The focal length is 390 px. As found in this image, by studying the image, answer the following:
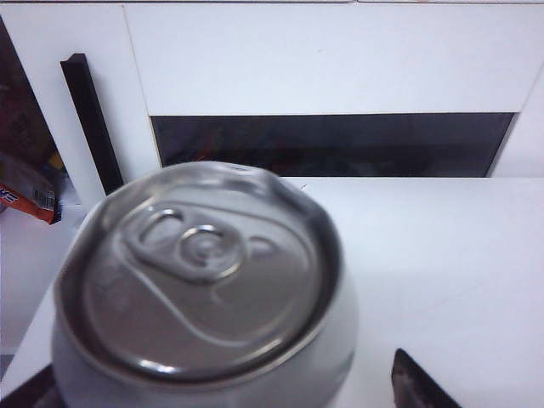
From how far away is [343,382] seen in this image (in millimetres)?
171

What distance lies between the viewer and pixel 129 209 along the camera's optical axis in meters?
0.256

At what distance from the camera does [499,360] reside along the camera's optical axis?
0.593ft

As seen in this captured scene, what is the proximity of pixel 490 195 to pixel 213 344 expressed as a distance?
0.215 m

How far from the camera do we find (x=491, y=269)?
8.76 inches

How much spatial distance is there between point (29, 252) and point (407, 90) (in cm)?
33.9

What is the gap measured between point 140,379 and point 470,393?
0.472ft

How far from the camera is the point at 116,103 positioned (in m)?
0.256

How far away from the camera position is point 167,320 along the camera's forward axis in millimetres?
191

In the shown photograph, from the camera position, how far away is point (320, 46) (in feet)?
0.776

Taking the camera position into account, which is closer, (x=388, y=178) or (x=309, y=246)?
(x=309, y=246)

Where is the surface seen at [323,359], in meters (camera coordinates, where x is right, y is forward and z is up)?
(0.021, 0.179, -0.072)

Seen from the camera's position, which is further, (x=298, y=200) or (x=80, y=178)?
(x=80, y=178)

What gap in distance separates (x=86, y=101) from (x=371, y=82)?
0.181m

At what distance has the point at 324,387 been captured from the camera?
16.9 cm

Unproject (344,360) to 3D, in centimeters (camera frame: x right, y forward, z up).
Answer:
(3.1, 17.8, -7.3)

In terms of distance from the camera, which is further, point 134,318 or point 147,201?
point 147,201
